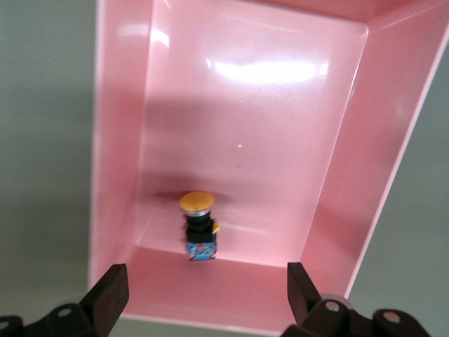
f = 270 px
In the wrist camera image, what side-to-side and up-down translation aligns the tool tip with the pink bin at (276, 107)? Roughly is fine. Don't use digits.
right seven centimetres, up eleven centimetres

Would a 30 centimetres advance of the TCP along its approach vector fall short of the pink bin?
nope

